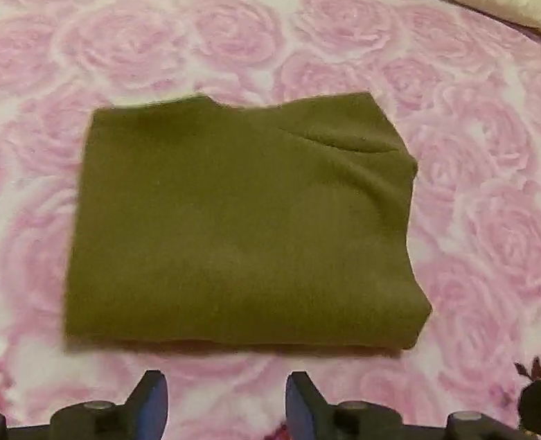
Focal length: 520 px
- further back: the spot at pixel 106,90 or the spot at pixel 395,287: the spot at pixel 106,90
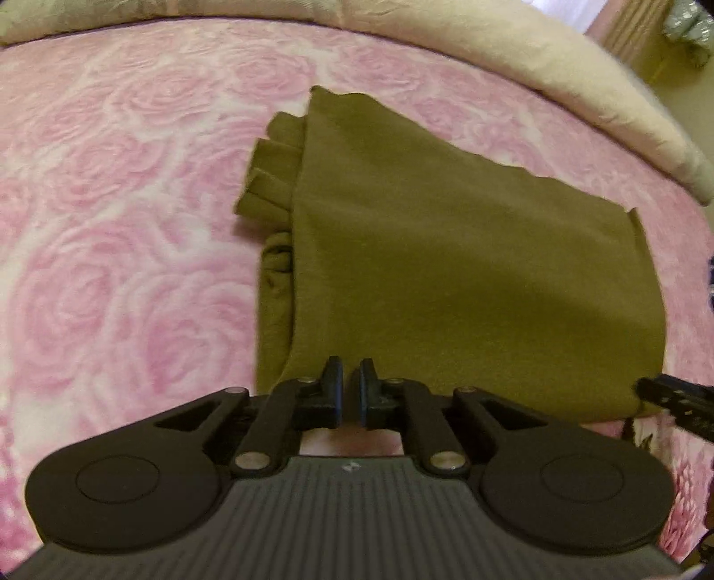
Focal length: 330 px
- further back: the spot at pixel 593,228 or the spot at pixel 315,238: the spot at pixel 593,228
